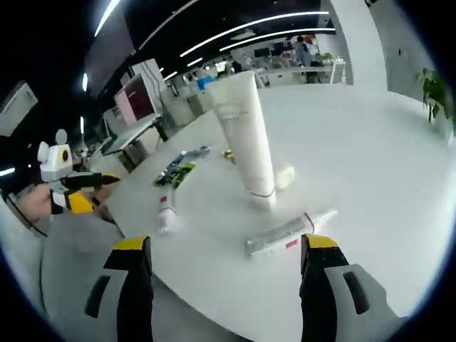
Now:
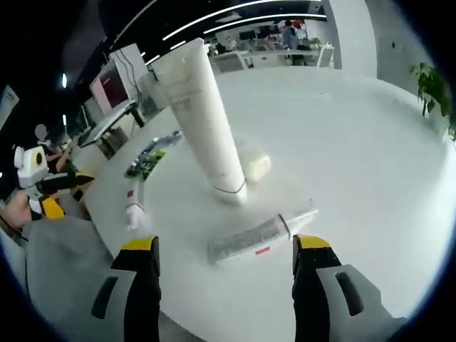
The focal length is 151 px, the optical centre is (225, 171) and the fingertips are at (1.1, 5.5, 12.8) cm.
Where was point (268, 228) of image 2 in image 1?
[296, 225]
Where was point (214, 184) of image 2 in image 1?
[250, 189]
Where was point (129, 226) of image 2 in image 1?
[162, 229]
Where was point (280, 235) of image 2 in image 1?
[307, 230]
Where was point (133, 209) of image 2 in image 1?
[166, 213]
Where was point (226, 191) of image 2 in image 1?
[259, 195]
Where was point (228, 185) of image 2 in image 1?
[262, 190]
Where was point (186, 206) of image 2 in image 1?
[219, 210]
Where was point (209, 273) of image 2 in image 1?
[243, 267]
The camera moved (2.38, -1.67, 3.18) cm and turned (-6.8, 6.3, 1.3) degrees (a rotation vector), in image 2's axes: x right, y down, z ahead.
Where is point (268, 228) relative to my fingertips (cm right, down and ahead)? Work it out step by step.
In image 1: (296, 225)
Lens distortion: too large to triangulate
Estimated depth: about 13.5 cm
Right of the camera: about 4.2 cm
Down from the camera: about 5.5 cm
From the fingertips = (right, down, depth) - fingertips = (4.2, 5.5, 13.5) - (1.1, 5.5, 12.8) = (3.1, 0.0, 0.7) cm
Would closing now pinch that exact spot? maybe
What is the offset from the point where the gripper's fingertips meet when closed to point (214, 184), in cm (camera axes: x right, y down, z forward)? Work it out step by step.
In image 1: (250, 189)
Lens distortion: small
Corrected for the turn = (250, 189) rotated by (6.8, -6.3, -1.3) degrees = (233, 170)
Shift in x = 233 - 214 = 19 px
Pixels from centre = 233 - 225 = 8 px
Depth = (focal length * move right - pixels from centre * move ahead) / shift = (151 * 2.38 - 8 * 3.18) / 19 = (359.38 - 25.44) / 19 = 333.94 / 19 = 17.6 cm
Right of the camera = (x - centre x) * depth / focal length = (214 - 225) * 17.6 / 151 = -1.3 cm
Down from the camera = (y - centre y) * depth / focal length = (184 - 171) * 17.6 / 151 = 1.5 cm
From the fingertips = (right, down, depth) - fingertips = (-1.3, 1.5, 17.6) - (1.1, 5.5, 12.8) = (-2.4, -4.0, 4.8) cm
Would closing now pinch that exact spot? no
